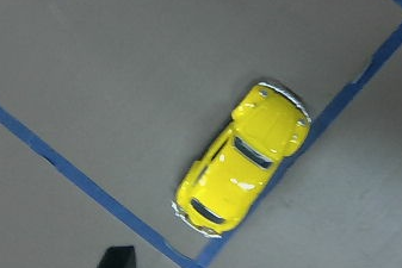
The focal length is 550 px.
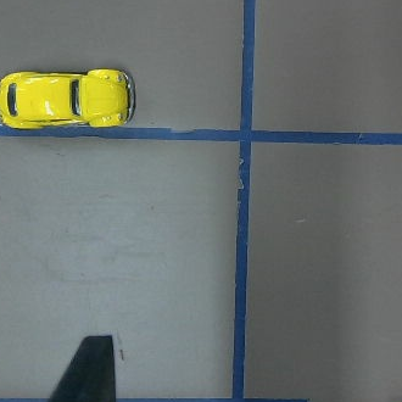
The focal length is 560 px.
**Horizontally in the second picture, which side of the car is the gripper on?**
right

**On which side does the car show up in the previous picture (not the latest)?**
right

